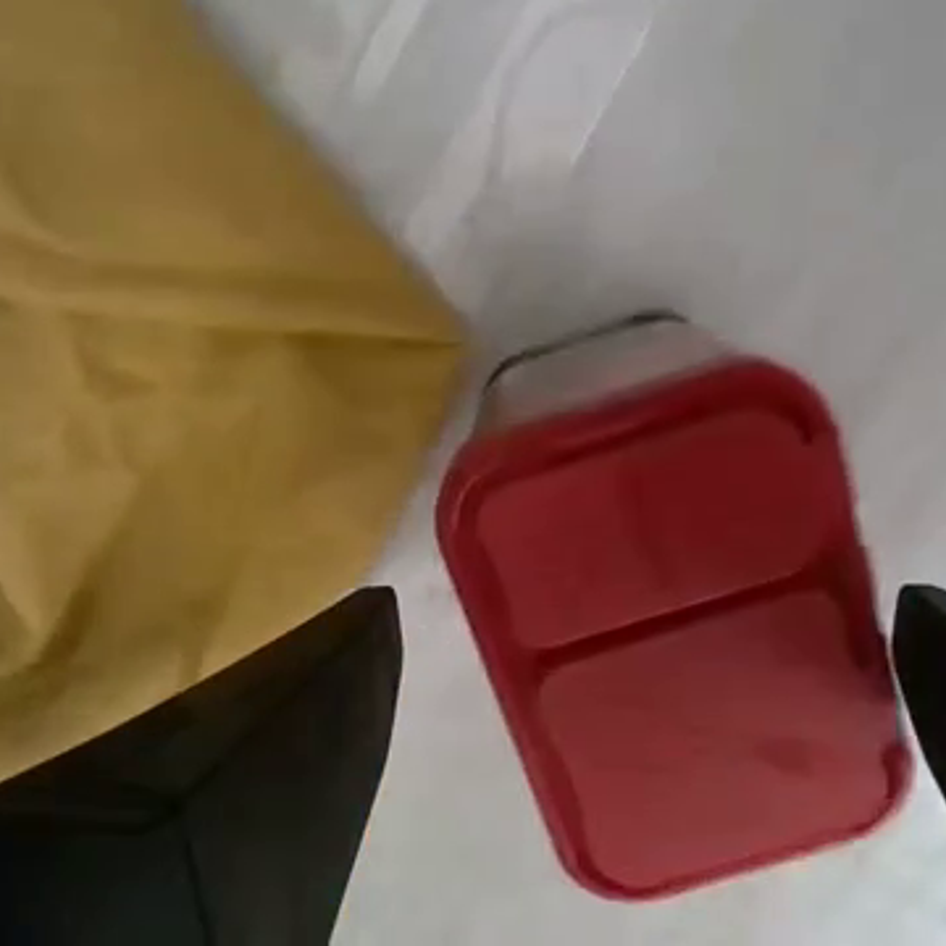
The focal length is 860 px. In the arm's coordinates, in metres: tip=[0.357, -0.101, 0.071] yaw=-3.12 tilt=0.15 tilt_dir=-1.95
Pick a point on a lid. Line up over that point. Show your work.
Lid: pixel (668, 618)
Going straight down, the gripper lands at: (658, 622)
Offset right in the image ≈ 0.000 m
Offset up in the image ≈ 0.002 m
Image right, in the arm's axes = (cos(yaw), sin(yaw)) = (cos(-3.12), sin(-3.12)) = (-1.000, -0.022)
Image up, in the arm's axes = (-sin(yaw), cos(yaw)) = (0.022, -1.000)
Move = offset right · image right + offset up · image up = 0.000 · (-1.000, -0.022) + 0.002 · (0.022, -1.000) = (0.000, -0.002) m
Goal = tip + move = (0.357, -0.101) + (0.000, -0.002) = (0.357, -0.103) m
Distance to move = √(0.000² + (-0.002)²) = 0.002 m
Already lined up (within 0.02 m)? 0.002 < 0.02, so yes
